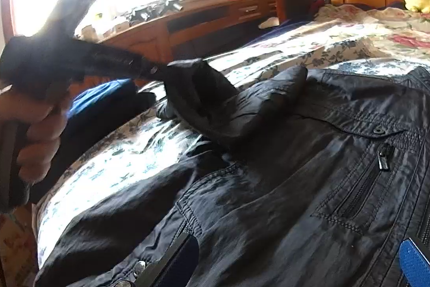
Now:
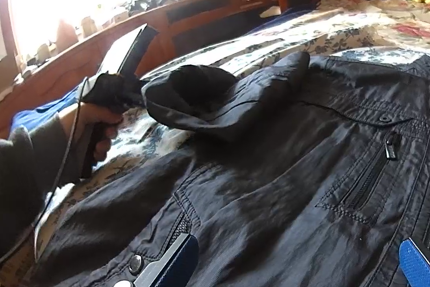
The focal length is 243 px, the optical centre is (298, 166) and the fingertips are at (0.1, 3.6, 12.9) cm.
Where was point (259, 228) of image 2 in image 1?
[257, 235]
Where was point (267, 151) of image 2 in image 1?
[265, 163]
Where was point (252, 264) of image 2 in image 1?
[250, 268]
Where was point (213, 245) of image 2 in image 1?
[213, 251]
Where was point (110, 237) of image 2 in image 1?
[115, 243]
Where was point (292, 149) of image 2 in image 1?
[289, 161]
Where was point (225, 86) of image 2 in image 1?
[227, 97]
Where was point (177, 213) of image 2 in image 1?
[179, 221]
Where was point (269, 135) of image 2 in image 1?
[267, 147]
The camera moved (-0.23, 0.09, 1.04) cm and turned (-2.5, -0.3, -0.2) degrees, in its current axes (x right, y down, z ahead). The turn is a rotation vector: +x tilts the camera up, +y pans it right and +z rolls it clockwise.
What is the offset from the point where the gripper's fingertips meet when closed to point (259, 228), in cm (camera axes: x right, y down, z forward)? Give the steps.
Same point in image 1: (257, 235)
Lens distortion: small
Corrected for the turn = (257, 235) rotated by (2.5, 0.3, 0.2) degrees = (259, 223)
Shift in y = 223 − 228 = -5 px, too small to triangulate
Depth ≈ 14.5 cm
Right of the camera = (x − centre x) × depth / focal length = (259 − 298) × 14.5 / 243 = -2.3 cm
Down from the camera = (y − centre y) × depth / focal length = (228 − 166) × 14.5 / 243 = 3.7 cm
Offset = (right, down, depth) − fingertips = (-2.3, 3.7, 14.5) − (0.1, 3.6, 12.9) = (-2.4, 0.1, 1.6) cm
Would the fingertips close on that exact spot? maybe
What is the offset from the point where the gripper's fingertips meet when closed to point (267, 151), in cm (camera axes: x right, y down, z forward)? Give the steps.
Same point in image 1: (265, 163)
Lens distortion: small
Corrected for the turn = (265, 163) rotated by (2.5, 0.3, 0.2) degrees = (266, 152)
Shift in x = 266 − 267 = -1 px, too small to triangulate
Depth ≈ 21.5 cm
Right of the camera = (x − centre x) × depth / focal length = (267 − 298) × 21.5 / 243 = -2.7 cm
Down from the camera = (y − centre y) × depth / focal length = (151 − 166) × 21.5 / 243 = -1.3 cm
Offset = (right, down, depth) − fingertips = (-2.7, -1.3, 21.5) − (0.1, 3.6, 12.9) = (-2.8, -4.9, 8.6) cm
Would the fingertips close on that exact spot? no
